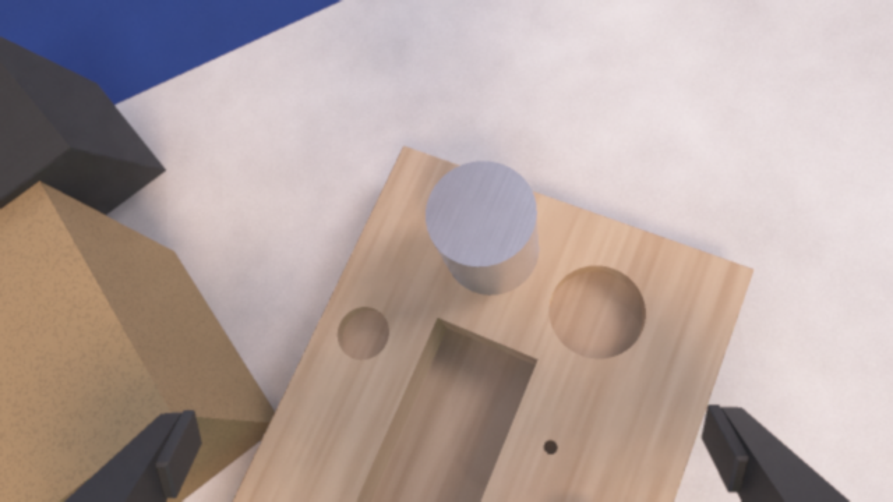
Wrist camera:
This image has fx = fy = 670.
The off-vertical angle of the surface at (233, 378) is 0 deg.
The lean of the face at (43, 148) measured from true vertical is 66 deg.
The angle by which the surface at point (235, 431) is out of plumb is 0 deg.
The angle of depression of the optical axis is 72 deg.
